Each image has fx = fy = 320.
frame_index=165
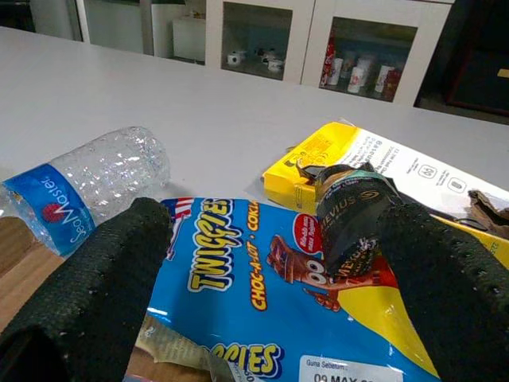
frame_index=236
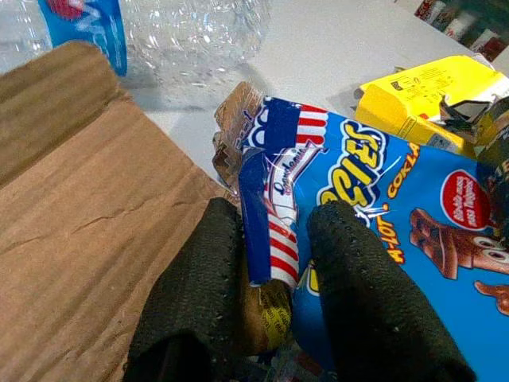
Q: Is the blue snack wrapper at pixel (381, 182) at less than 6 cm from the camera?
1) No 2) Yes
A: 1
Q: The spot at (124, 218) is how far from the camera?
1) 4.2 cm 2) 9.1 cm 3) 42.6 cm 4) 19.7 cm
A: 2
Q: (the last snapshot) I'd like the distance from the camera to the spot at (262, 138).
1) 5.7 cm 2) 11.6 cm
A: 2
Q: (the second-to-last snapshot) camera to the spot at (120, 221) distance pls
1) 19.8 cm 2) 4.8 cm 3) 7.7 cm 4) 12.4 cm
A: 3
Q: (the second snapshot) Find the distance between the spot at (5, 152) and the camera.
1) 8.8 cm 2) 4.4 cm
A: 1
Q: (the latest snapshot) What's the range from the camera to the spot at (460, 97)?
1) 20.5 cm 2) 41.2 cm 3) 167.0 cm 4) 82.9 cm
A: 1
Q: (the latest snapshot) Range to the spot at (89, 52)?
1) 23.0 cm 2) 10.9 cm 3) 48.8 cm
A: 2
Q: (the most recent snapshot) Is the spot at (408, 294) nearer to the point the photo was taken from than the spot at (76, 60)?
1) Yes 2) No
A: 1
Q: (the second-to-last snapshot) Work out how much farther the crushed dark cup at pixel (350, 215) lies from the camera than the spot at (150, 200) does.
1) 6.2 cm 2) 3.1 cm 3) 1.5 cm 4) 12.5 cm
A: 1
